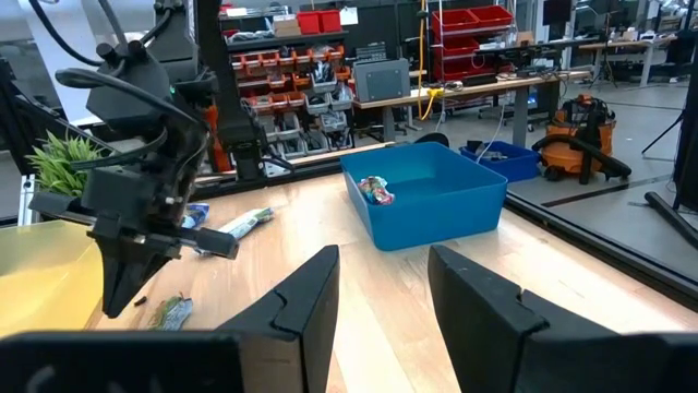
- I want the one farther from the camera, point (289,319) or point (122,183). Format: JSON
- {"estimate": "point (122,183)"}
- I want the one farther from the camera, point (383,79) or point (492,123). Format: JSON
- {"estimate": "point (492,123)"}
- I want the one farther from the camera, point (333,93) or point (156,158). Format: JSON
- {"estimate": "point (333,93)"}
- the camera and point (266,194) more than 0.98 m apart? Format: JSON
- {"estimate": false}
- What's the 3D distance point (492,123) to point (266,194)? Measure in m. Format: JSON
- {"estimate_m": 3.337}
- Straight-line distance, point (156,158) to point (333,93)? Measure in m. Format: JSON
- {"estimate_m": 1.910}
